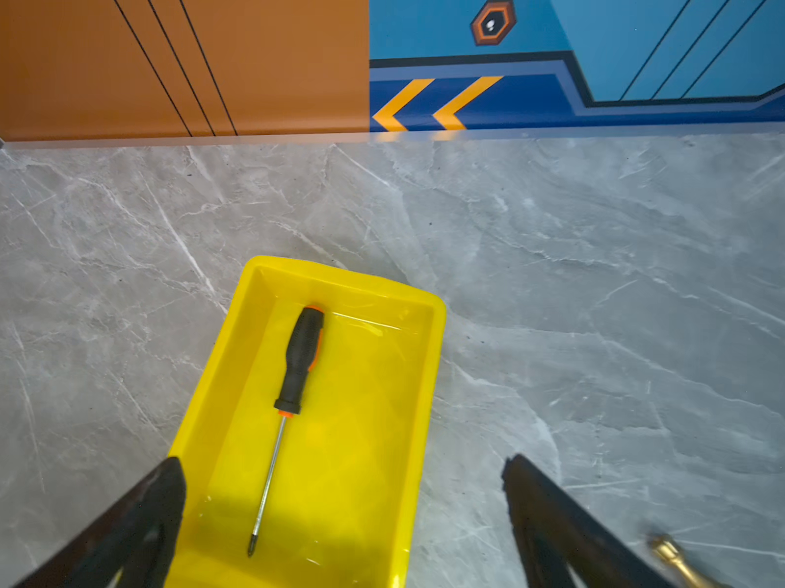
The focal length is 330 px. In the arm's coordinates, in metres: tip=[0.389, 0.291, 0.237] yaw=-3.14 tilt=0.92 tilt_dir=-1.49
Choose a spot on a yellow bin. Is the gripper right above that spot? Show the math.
Yellow bin: pixel (424, 407)
Spot straight below the gripper: (368, 462)
Offset right in the image ≈ 0.044 m
Offset up in the image ≈ 0.034 m
Image right, in the arm's axes = (cos(yaw), sin(yaw)) = (cos(-3.14), sin(-3.14)) = (-1.000, -0.002)
Image up, in the arm's axes = (-sin(yaw), cos(yaw)) = (0.002, -1.000)
Move = offset right × image right + offset up × image up = 0.044 × (-1.000, -0.002) + 0.034 × (0.002, -1.000) = (-0.044, -0.034) m
Goal = tip + move = (0.389, 0.291) + (-0.044, -0.034) = (0.345, 0.257) m
Length of the move = √((-0.044)² + (-0.034)²) = 0.056 m
Lined up (within 0.02 m)? 0.056 ≥ 0.02, so no
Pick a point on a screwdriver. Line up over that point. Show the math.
Screwdriver: pixel (299, 356)
Spot straight below the gripper: (368, 462)
Offset right in the image ≈ -0.060 m
Offset up in the image ≈ 0.082 m
Image right, in the arm's axes = (cos(yaw), sin(yaw)) = (cos(-3.14), sin(-3.14)) = (-1.000, -0.002)
Image up, in the arm's axes = (-sin(yaw), cos(yaw)) = (0.002, -1.000)
Move = offset right × image right + offset up × image up = -0.060 × (-1.000, -0.002) + 0.082 × (0.002, -1.000) = (0.060, -0.082) m
Goal = tip + move = (0.389, 0.291) + (0.060, -0.082) = (0.449, 0.209) m
Length of the move = √(0.060² + (-0.082)²) = 0.102 m
Lined up already (within 0.02 m)? 0.102 ≥ 0.02, so no
